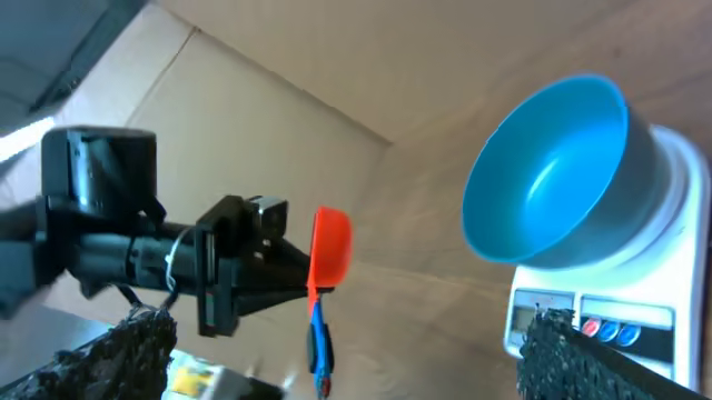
Operator: Is the arm lined up on the orange scoop seen at (329, 237), give or take 0.026 meters?
A) Yes
B) No
Robot: B
Operator: How far is the orange scoop seen at (329, 237) in front of your fingers, counting only the direction they point?
A) 0.15 meters
B) 0.10 meters
C) 0.31 meters
D) 0.21 meters
Robot: A
Operator: distance left right from fingers to the white scale seen at (631, 293)?
A) 0.20 meters to the left
B) 0.20 meters to the right
Robot: B
Operator: Along the approach direction, how far must the gripper still advance to reach the white scale seen at (631, 293)?
A) 0.14 meters
B) 0.07 meters
Robot: A
